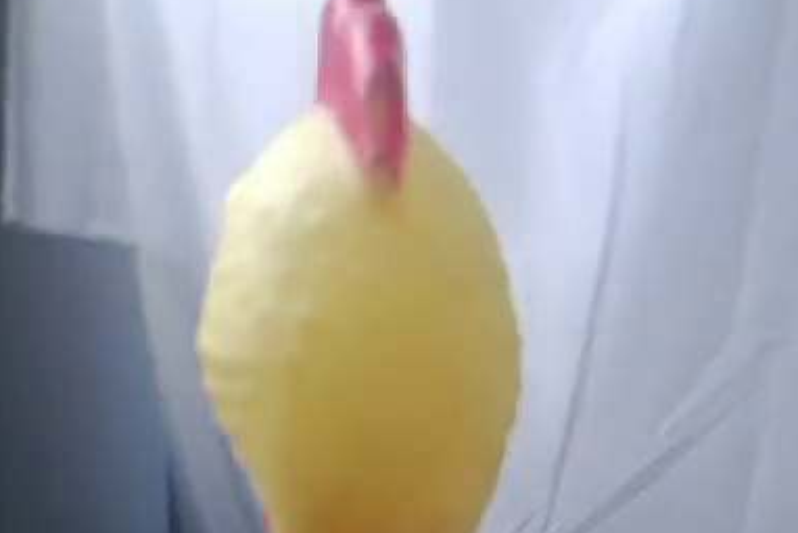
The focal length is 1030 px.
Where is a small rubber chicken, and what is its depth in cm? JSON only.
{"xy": [360, 345], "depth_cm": 9.5}
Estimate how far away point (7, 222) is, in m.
1.22
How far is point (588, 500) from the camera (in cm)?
78.1
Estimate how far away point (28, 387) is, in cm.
127.7
